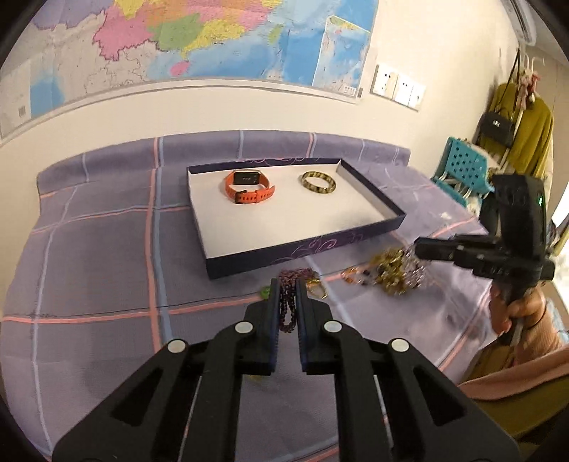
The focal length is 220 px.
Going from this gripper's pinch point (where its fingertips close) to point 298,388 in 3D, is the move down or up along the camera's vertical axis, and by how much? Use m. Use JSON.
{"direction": "down", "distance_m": 0.090}

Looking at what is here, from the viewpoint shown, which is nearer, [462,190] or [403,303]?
[403,303]

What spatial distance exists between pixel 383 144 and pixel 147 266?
65.8cm

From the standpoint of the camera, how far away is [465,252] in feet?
0.50

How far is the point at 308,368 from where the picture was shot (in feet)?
0.21

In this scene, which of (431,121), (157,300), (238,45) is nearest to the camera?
(157,300)

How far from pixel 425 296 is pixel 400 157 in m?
0.57

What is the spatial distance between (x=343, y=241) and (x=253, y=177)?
16.7 cm

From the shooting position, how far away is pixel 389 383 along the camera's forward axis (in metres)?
0.05

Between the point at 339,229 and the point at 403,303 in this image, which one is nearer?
the point at 403,303

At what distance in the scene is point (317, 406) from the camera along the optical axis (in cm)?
12.8

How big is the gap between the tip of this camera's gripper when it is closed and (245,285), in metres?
0.09

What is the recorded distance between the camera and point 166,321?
0.16 meters

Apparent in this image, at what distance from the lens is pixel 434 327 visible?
193 mm

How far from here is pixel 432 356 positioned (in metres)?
0.16

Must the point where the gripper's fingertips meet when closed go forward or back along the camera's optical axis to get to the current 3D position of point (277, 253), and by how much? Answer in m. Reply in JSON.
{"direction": "forward", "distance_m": 0.088}

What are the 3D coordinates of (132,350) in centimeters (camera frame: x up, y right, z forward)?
(-9.9, -12.7, 12.7)

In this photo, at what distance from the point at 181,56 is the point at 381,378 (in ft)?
1.53

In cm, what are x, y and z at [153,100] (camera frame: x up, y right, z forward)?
(23.7, -24.3, 29.3)

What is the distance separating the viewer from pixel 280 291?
0.360 ft

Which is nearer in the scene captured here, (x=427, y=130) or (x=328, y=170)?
(x=328, y=170)

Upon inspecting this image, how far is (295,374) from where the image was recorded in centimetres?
14.8

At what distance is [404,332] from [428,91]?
751mm

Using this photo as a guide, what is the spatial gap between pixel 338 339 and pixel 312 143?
47.5 cm

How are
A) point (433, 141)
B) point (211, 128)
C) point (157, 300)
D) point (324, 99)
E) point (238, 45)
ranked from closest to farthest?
point (157, 300) → point (238, 45) → point (211, 128) → point (324, 99) → point (433, 141)

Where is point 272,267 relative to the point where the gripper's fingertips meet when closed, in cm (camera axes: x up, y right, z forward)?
(-0.5, -1.4, 9.6)

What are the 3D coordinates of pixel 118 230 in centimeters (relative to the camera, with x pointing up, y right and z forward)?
(0.0, -20.4, 21.0)
